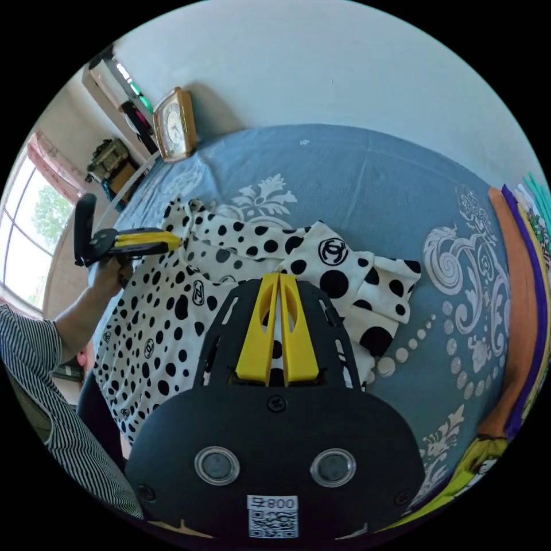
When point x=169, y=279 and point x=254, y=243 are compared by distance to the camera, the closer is point x=254, y=243.
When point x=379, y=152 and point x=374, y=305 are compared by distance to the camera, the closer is point x=374, y=305.
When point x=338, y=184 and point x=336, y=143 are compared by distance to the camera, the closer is point x=338, y=184.
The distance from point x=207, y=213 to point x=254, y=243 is 6.2 inches.
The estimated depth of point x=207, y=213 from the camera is 12.3 inches.
